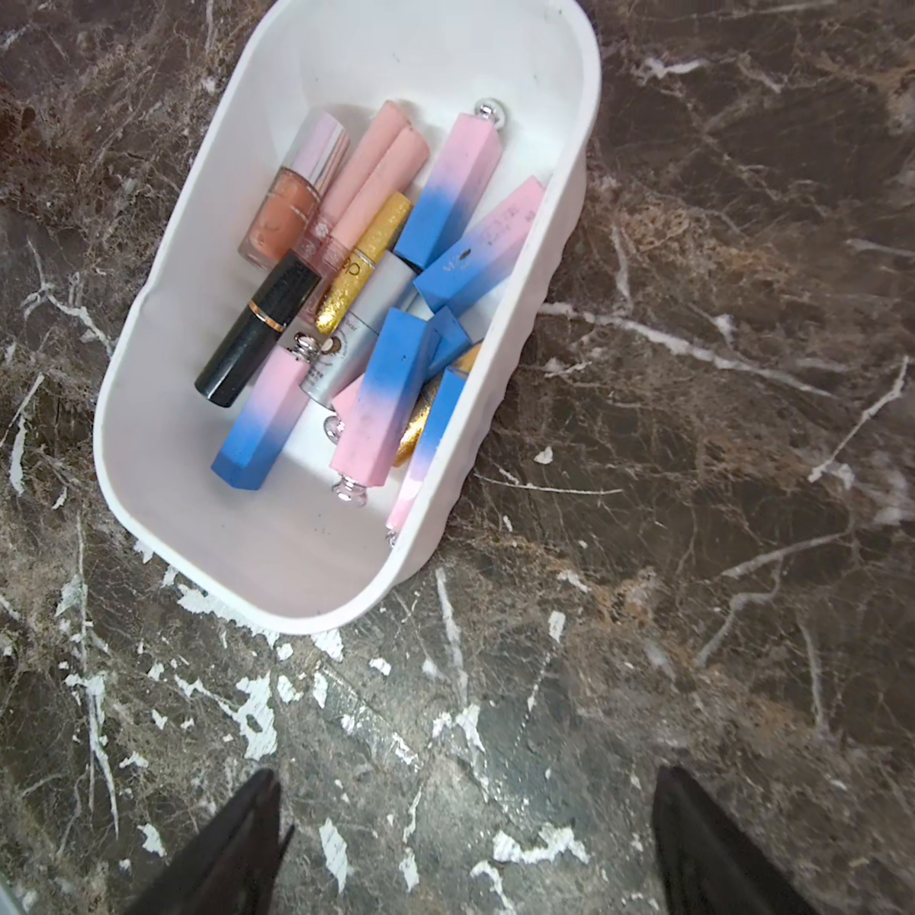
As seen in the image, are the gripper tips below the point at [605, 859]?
no
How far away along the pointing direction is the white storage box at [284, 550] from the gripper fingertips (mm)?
138 mm
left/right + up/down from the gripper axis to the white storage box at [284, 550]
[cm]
8.7 cm left; 5.8 cm down
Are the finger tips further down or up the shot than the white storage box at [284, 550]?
down
